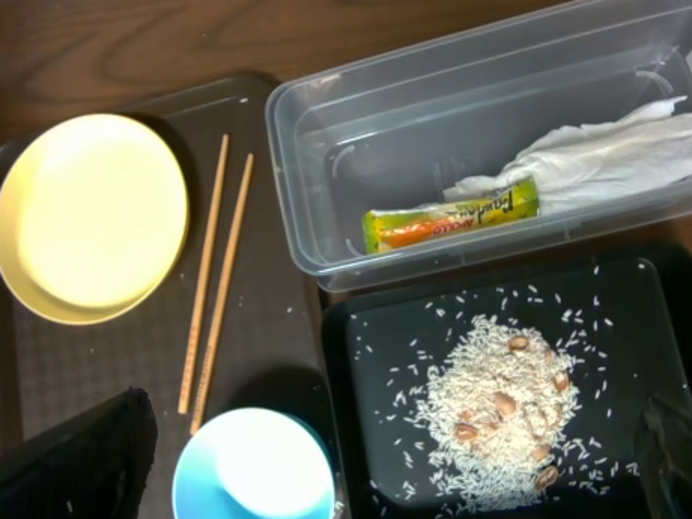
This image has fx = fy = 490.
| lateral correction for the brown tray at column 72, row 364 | left |
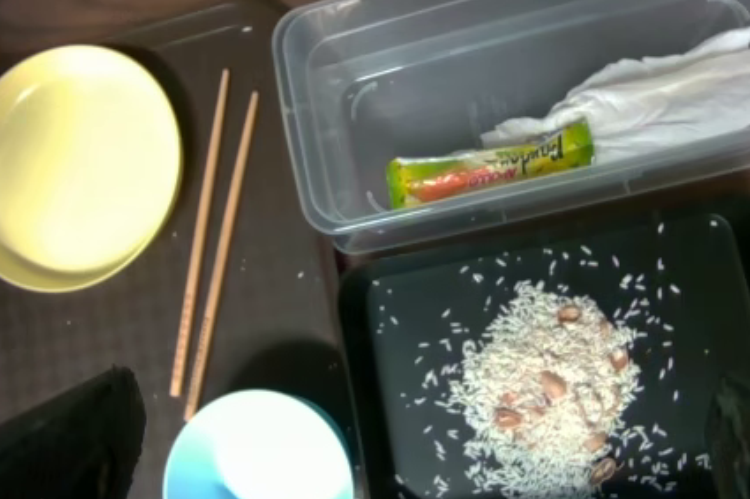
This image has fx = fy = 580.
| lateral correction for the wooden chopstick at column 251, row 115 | left |
